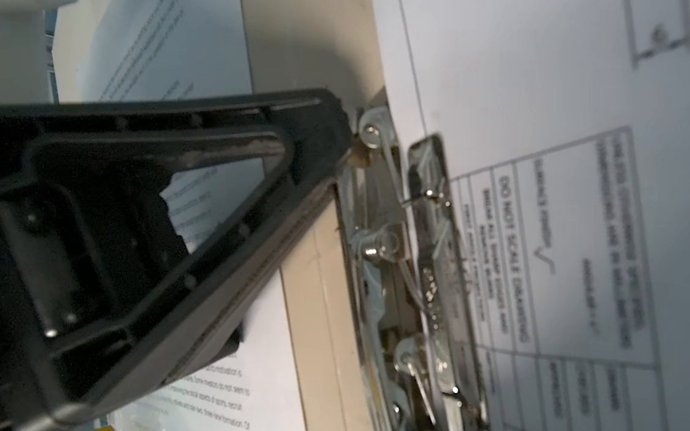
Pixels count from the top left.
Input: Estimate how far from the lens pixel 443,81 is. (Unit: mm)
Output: 74
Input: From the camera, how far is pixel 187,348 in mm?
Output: 103
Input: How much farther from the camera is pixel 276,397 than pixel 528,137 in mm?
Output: 65
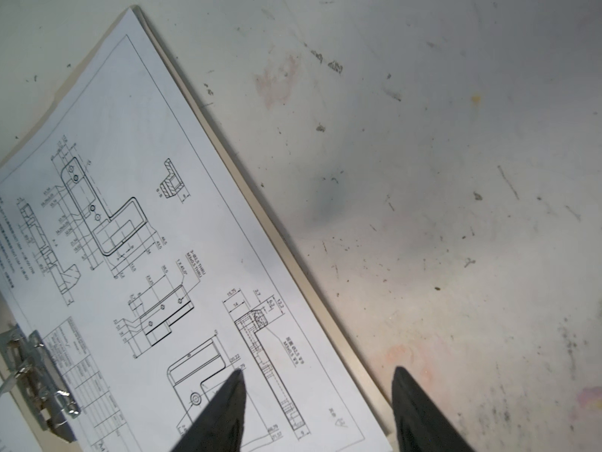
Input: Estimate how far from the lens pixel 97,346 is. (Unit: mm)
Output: 197
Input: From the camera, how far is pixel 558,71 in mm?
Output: 117
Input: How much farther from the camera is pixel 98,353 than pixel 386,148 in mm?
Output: 58
